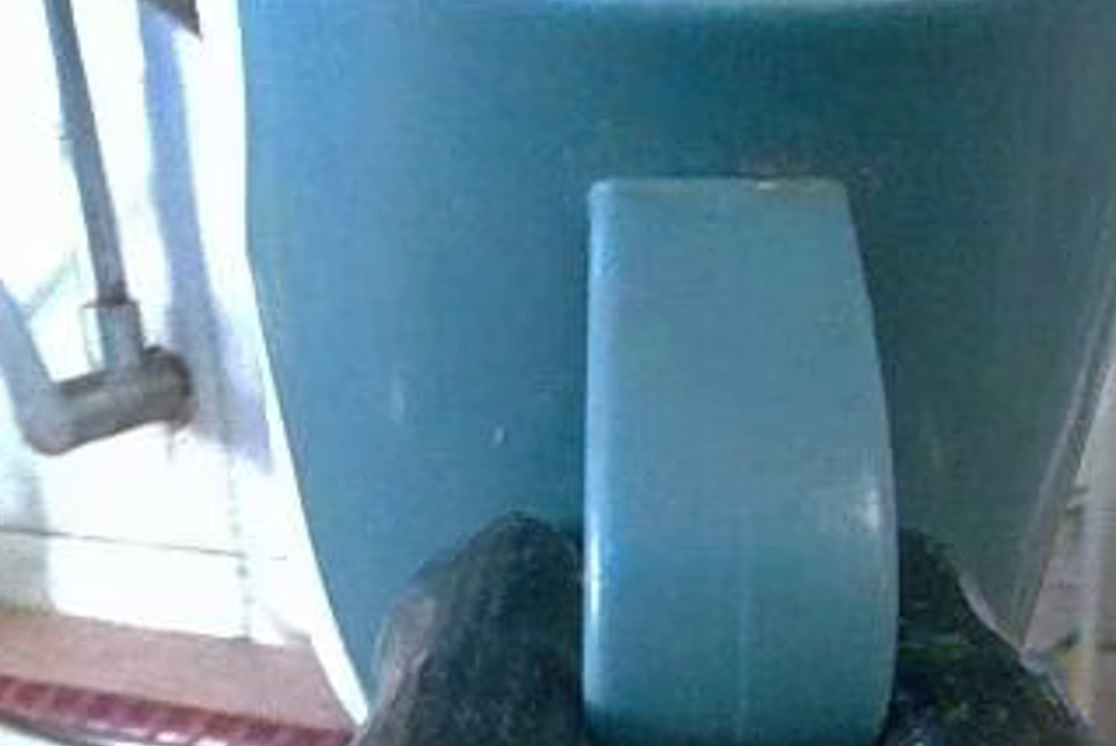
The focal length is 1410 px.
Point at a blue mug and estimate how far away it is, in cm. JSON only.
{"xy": [715, 75], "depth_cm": 8.2}
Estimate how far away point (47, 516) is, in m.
0.63
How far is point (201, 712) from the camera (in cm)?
53.0
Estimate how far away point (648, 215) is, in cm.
8.4
